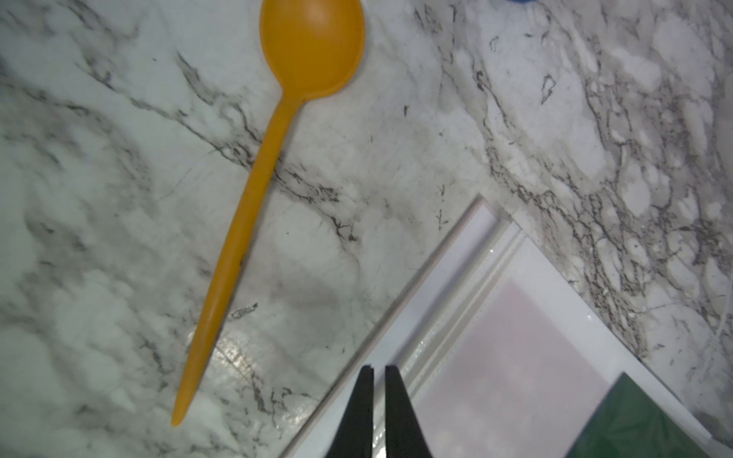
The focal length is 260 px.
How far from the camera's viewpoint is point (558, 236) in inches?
5.41

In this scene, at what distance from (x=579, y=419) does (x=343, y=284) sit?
146 mm

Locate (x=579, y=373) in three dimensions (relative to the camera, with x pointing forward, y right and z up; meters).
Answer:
(0.136, 0.109, -0.070)

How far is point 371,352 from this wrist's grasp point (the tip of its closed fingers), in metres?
0.019

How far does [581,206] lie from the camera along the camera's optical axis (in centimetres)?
14.1

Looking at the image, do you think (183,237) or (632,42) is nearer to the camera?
(183,237)

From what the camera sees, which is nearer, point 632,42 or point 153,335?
point 153,335

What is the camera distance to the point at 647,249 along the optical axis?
0.151m

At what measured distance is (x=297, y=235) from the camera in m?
0.108

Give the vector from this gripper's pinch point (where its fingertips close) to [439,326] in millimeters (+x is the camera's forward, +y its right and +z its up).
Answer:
(16, 28, 13)

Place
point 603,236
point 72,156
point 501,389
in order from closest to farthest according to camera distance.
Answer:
point 72,156 < point 501,389 < point 603,236

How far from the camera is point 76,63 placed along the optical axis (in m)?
0.091

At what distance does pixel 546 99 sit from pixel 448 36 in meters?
0.061

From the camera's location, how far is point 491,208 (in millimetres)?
127

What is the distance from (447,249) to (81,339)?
14.6cm

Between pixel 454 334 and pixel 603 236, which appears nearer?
pixel 454 334

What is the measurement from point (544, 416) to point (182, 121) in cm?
21.0

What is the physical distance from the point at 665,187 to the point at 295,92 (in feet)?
0.709

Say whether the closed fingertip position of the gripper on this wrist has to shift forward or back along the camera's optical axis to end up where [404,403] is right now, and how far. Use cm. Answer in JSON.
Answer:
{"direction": "back", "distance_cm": 2.3}

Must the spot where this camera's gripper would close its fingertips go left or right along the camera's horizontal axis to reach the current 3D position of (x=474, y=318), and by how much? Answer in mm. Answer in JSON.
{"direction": "right", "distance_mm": 44}

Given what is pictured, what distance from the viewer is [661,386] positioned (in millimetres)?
151

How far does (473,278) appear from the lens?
0.115 m

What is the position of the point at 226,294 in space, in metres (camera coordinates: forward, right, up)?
(0.098, -0.057, -0.022)

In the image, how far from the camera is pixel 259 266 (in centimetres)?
10.5

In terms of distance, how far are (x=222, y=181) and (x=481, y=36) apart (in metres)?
0.137

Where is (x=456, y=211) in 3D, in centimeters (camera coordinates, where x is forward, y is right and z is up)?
(12.5, 4.0, 1.0)

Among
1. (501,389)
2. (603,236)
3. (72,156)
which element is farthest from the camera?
(603,236)
